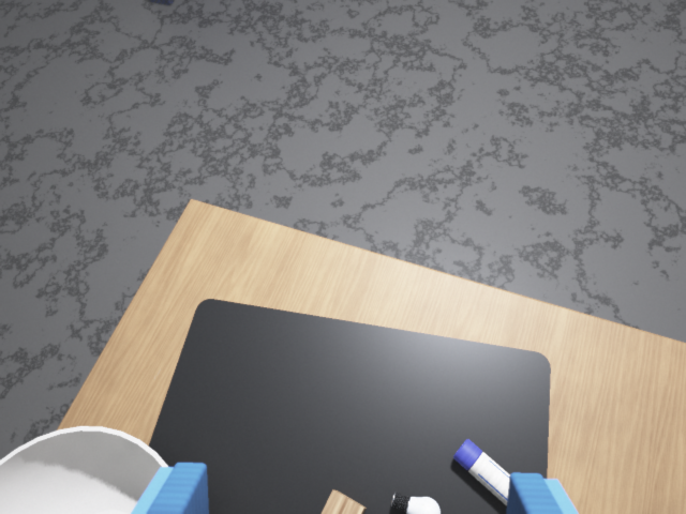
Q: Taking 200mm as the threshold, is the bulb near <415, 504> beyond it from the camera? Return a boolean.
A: true
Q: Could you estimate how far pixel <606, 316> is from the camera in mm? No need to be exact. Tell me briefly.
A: It's roughly 1076mm from the lens.
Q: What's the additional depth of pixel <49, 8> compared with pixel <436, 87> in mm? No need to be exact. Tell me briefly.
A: Estimated 347mm.
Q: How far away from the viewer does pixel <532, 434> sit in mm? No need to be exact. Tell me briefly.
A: Close to 383mm.
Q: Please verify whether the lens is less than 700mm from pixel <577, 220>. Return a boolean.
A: false
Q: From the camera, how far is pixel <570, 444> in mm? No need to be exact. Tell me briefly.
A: Roughly 378mm from the viewpoint.
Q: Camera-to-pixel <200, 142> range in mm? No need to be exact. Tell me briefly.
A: Close to 1410mm.
